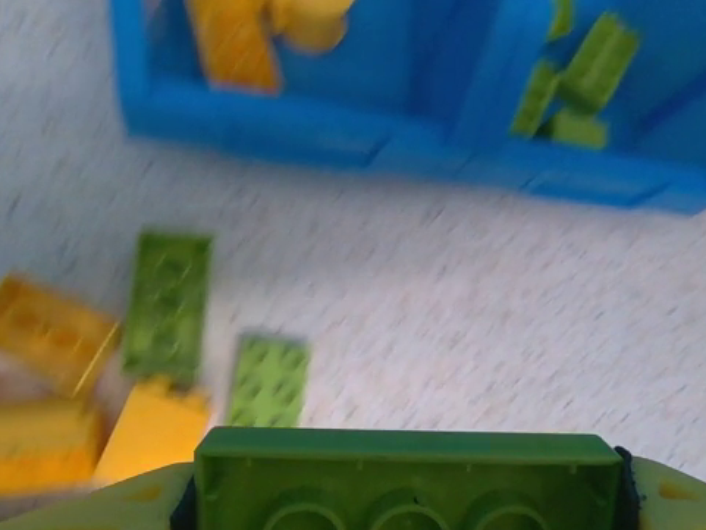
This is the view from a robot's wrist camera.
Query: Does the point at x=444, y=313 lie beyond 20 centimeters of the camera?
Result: Yes
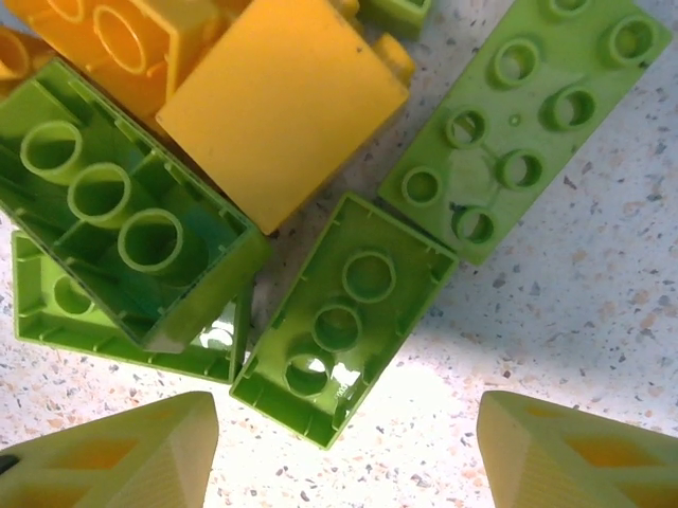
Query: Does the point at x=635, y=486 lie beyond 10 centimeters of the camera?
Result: No
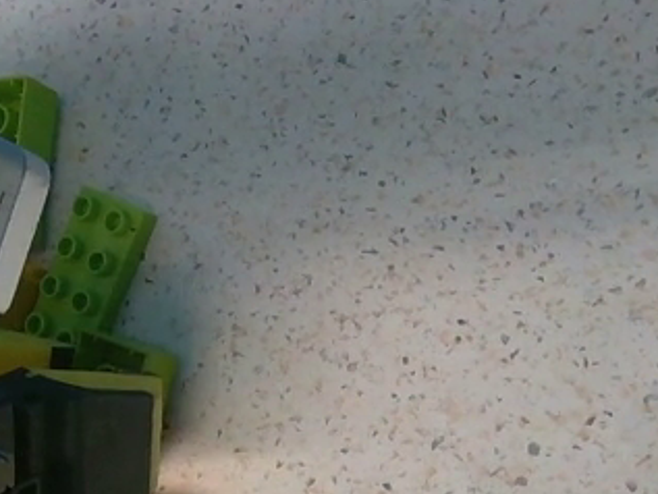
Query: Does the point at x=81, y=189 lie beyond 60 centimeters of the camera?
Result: No
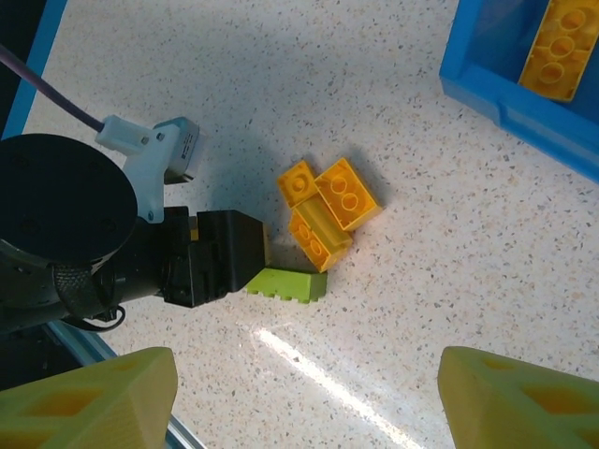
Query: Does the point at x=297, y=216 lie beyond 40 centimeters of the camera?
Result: No
